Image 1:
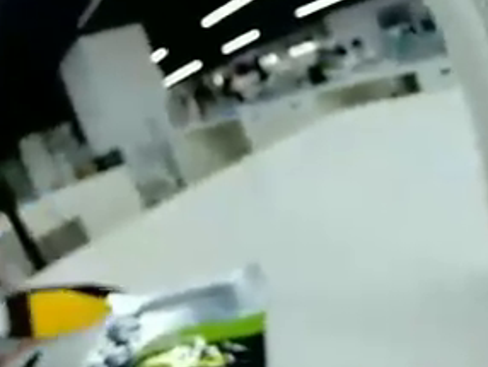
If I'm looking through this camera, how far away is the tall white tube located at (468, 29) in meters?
0.096 m

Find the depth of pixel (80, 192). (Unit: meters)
1.916 m

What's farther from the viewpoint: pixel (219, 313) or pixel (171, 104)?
Pixel (171, 104)

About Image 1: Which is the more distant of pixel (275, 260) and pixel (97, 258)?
Pixel (97, 258)

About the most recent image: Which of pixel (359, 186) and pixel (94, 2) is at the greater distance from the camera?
Pixel (94, 2)

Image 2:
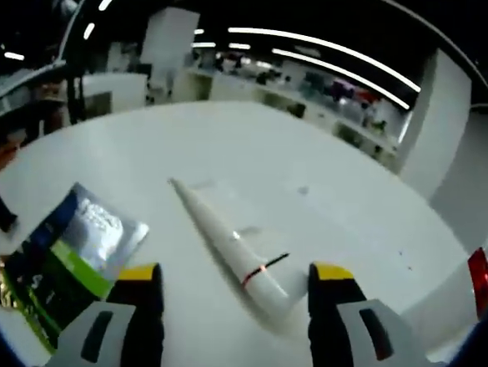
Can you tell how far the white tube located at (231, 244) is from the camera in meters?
0.127 m

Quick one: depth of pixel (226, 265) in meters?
0.135 m

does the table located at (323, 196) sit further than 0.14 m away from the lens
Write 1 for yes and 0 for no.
1

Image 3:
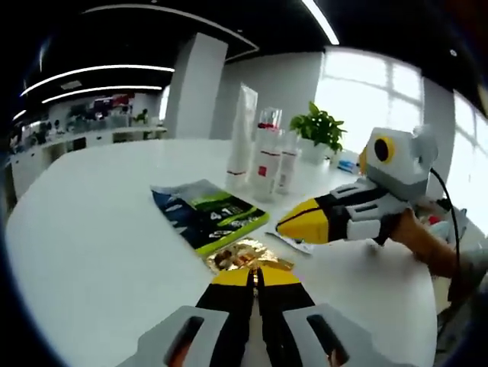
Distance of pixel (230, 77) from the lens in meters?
2.903 m

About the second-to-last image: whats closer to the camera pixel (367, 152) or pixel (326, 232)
Pixel (326, 232)

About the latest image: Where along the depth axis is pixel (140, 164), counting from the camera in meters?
0.353 m

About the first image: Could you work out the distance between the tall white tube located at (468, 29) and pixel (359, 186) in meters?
0.263 m

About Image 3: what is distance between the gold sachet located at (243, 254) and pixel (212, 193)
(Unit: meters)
0.138 m

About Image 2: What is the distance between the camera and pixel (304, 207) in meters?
0.223 m

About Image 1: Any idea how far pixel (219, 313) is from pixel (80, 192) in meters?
1.929 m

